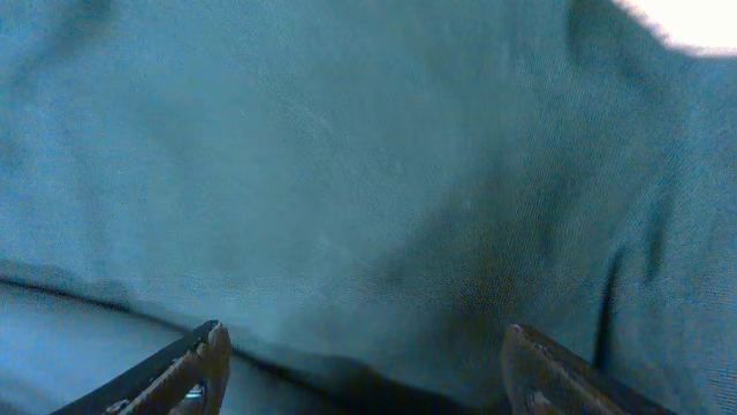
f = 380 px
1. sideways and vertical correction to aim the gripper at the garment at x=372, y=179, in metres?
right 0.003, up 0.015
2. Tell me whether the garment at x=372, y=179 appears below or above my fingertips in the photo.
above
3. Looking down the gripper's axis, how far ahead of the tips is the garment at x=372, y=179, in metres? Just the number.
0.079
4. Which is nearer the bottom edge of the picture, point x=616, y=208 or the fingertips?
the fingertips
